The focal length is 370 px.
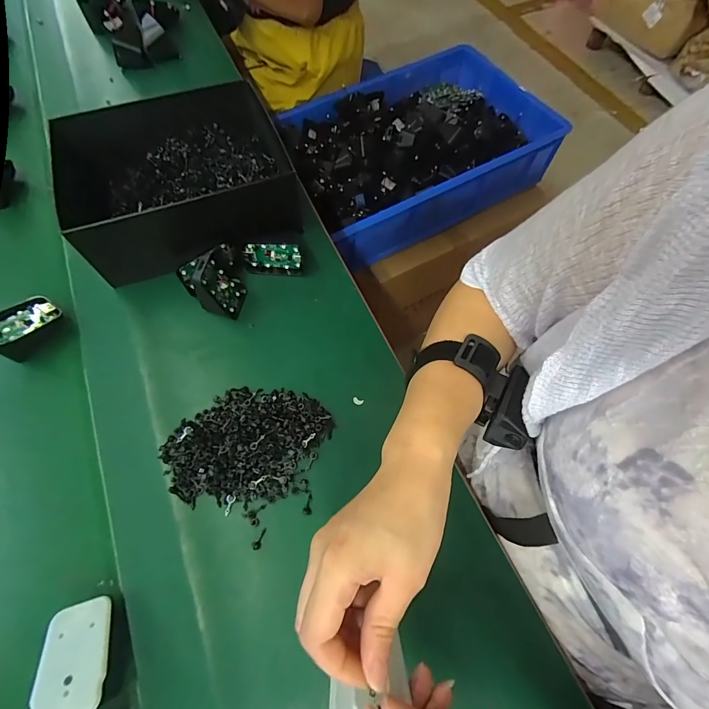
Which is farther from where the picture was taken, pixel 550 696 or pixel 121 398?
pixel 121 398

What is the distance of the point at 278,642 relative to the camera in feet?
0.940

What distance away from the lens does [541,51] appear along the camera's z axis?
1728 mm

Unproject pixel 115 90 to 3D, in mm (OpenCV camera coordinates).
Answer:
(-361, -399, 556)

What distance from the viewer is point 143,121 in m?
0.441

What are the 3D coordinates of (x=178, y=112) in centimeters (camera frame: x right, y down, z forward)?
(-21.4, -29.5, 44.8)

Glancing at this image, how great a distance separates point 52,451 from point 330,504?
10.53 inches

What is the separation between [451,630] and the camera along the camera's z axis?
0.297 metres

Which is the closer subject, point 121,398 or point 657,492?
point 657,492

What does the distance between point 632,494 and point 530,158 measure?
2.727ft

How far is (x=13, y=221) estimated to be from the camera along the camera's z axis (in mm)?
467

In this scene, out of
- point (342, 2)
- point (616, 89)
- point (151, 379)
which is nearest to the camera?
point (151, 379)

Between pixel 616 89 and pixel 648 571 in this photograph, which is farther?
pixel 616 89

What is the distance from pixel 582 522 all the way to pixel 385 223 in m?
0.637

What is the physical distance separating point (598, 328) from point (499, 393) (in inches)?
4.32

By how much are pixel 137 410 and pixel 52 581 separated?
0.156 meters

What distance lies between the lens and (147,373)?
0.375m

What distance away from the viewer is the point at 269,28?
0.770 meters

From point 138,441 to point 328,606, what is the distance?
278 mm

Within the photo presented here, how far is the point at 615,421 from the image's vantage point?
0.185 meters

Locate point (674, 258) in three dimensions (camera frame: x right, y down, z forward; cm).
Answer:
(13.6, -4.1, 15.6)

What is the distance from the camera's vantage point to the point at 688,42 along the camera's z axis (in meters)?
1.320

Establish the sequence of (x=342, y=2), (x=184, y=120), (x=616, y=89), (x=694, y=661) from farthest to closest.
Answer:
(x=616, y=89)
(x=342, y=2)
(x=184, y=120)
(x=694, y=661)
